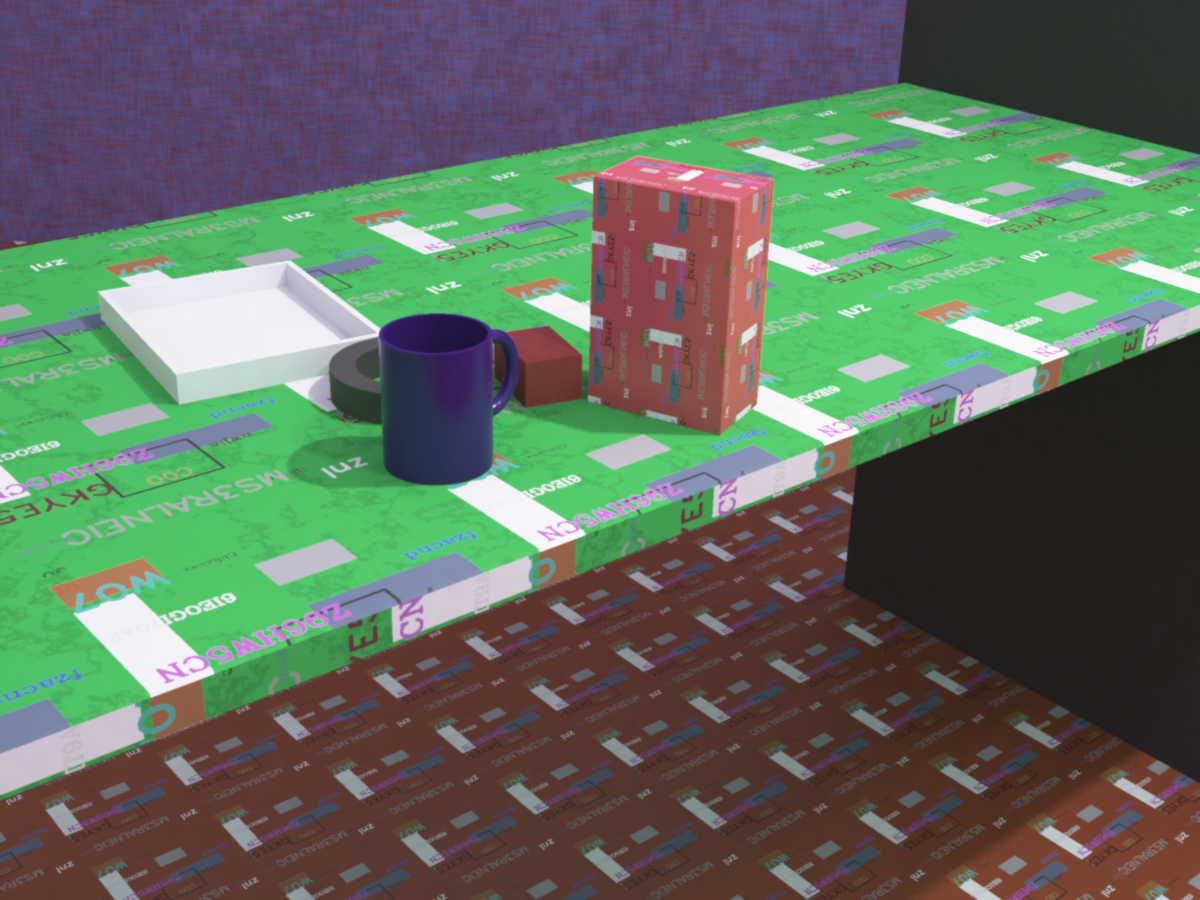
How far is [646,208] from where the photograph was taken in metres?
1.05

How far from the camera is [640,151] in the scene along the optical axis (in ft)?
5.79

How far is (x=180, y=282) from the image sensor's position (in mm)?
1276

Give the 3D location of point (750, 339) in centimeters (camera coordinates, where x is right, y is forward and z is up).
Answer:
(10.6, 109.3, 7.8)

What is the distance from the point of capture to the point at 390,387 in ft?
3.25

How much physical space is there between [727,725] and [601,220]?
3.950 ft

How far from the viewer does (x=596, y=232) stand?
1075 mm

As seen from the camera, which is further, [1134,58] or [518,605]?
[518,605]

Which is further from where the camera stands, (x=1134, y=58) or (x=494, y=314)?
(x=1134, y=58)

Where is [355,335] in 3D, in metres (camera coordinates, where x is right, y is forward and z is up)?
(-0.192, 1.221, 0.090)

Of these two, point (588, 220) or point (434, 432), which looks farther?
point (588, 220)

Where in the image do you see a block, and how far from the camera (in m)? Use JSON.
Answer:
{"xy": [543, 367], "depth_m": 1.113}

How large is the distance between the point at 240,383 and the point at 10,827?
1036 mm

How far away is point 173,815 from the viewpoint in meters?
1.93

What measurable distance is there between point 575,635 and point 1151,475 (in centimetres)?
85.2

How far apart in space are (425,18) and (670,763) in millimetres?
2236

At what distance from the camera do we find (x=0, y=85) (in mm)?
3735

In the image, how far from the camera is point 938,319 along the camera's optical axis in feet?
4.28

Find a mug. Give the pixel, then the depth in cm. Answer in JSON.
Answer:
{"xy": [441, 396], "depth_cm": 98.0}
